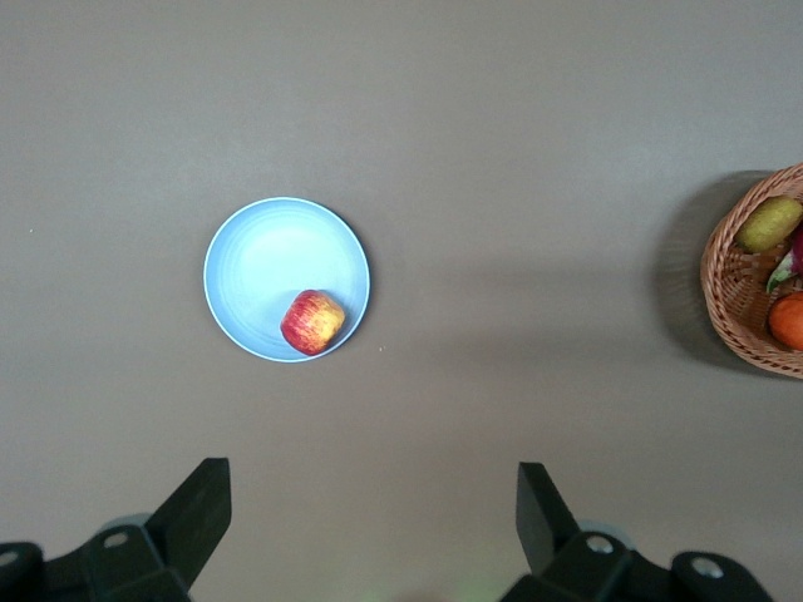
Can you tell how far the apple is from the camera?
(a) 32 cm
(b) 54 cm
b
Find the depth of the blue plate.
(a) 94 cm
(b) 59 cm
b
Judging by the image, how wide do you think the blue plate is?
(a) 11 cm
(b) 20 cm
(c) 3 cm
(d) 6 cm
b
